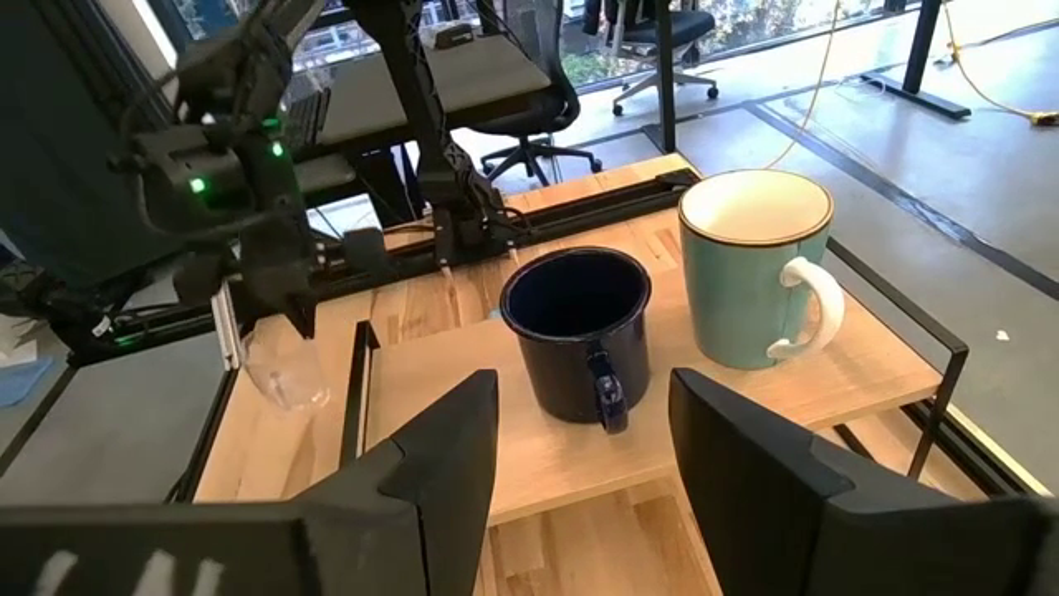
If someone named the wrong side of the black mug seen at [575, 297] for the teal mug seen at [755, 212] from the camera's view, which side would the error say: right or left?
Left
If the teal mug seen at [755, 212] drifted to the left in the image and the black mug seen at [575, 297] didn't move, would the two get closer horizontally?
Yes
